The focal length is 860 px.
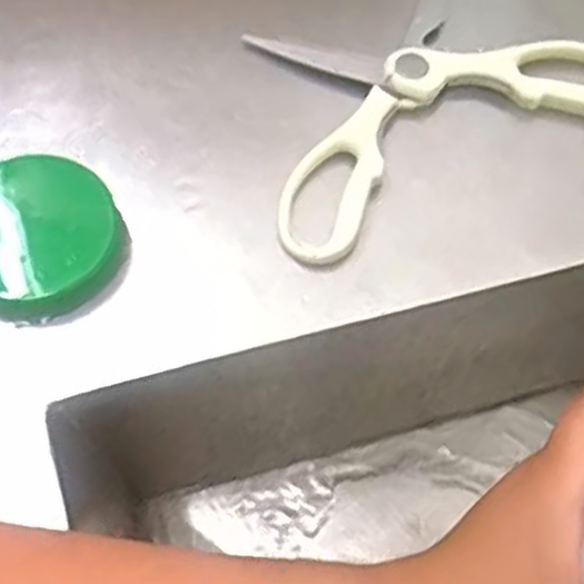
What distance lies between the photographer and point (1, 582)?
0.850 ft

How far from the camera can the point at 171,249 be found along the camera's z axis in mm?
384

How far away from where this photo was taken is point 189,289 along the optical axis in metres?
0.38

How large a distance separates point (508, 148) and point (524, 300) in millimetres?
73

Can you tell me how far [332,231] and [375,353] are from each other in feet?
0.24

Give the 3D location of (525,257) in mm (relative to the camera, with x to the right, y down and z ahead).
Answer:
(105, -15, 383)

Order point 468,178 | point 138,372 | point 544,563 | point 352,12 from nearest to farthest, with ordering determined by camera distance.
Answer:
1. point 544,563
2. point 138,372
3. point 468,178
4. point 352,12

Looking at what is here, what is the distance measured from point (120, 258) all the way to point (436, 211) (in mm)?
144

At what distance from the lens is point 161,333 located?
0.37 m

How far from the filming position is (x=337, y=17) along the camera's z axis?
445 mm

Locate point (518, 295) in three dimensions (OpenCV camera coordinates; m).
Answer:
(0.106, 0.001, 0.398)

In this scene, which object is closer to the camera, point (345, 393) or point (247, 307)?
point (247, 307)

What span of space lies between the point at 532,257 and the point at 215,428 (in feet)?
0.61

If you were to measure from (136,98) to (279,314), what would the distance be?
131 mm

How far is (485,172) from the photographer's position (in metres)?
0.41

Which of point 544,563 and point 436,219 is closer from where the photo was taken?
point 544,563

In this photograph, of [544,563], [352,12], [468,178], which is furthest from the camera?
[352,12]

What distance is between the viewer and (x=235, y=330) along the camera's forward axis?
368 mm

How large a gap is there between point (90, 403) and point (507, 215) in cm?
20.2

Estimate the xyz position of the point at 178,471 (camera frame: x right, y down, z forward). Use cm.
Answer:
(-6.6, 10.4, 50.0)

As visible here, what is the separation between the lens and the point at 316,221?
38.5 cm

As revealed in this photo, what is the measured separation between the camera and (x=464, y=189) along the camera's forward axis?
0.40 metres

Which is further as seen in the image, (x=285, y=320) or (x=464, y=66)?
(x=464, y=66)
